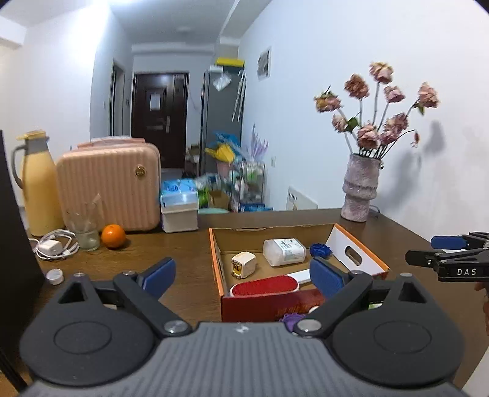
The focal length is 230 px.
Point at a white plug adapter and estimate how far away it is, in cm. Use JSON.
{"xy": [242, 263], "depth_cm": 43.5}
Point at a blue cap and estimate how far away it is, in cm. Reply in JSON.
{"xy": [320, 250], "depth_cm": 53.0}
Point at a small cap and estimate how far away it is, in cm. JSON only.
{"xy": [54, 276], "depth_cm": 33.6}
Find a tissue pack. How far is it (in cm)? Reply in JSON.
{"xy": [179, 207], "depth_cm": 58.3}
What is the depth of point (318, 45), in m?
1.21
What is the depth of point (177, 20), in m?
2.52
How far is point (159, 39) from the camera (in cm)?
326.9
